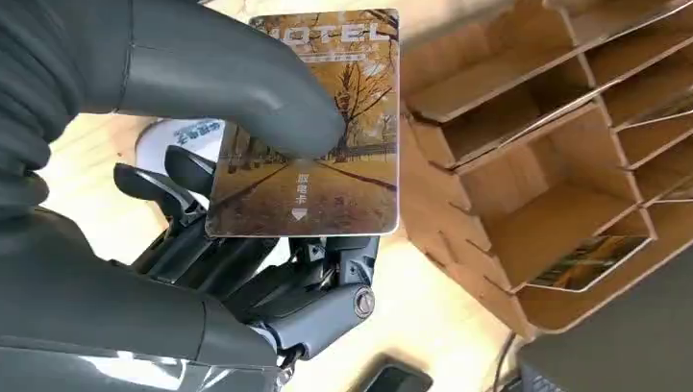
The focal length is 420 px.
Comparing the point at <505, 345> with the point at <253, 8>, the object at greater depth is the point at <505, 345>.
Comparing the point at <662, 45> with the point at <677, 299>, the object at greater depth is the point at <677, 299>.
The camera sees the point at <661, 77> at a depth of 29.3 centimetres.
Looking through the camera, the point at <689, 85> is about 27.4 centimetres away.
